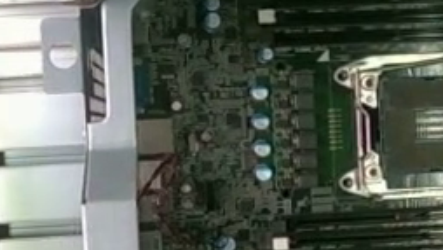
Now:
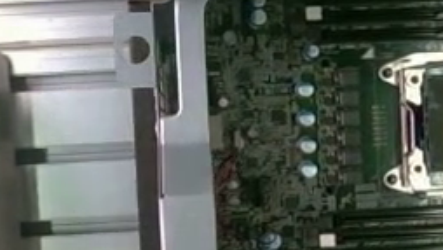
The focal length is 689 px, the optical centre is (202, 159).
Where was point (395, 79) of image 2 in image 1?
[350, 82]
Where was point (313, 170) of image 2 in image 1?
[267, 173]
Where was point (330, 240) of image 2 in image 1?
[283, 244]
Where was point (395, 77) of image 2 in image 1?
[350, 80]
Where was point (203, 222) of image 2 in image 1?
[125, 228]
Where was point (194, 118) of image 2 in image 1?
[121, 123]
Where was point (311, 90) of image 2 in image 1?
[265, 93]
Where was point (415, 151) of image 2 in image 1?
[371, 154]
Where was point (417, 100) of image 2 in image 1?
[373, 103]
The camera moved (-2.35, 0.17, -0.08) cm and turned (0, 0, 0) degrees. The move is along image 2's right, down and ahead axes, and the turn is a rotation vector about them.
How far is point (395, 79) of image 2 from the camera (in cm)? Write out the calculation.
Same point in image 1: (350, 82)
Lens distortion: small
With the camera's turn undone = (350, 82) rotated by (0, 0, 0) degrees = (350, 82)
Parallax in x = 350 - 395 = -45 px
Pixels from centre = 350 - 202 = 148 px
Depth = (focal length × move right - pixels from centre × move ahead) / parallax = (689 × (-2.35) - 148 × (-0.08)) / (-45) = (-1619.15 - (-11.84)) / (-45) = -1607.31 / (-45) = 35.7 cm
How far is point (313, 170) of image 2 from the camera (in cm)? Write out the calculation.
Same point in image 1: (267, 173)
Lens distortion: small
With the camera's turn undone = (267, 173) rotated by (0, 0, 0) degrees = (267, 173)
Parallax in x = 267 - 313 = -46 px
Pixels from centre = 267 - 202 = 65 px
Depth = (focal length × move right - pixels from centre × move ahead) / parallax = (689 × (-2.35) - 65 × (-0.08)) / (-46) = (-1619.15 - (-5.2)) / (-46) = -1613.95 / (-46) = 35.1 cm
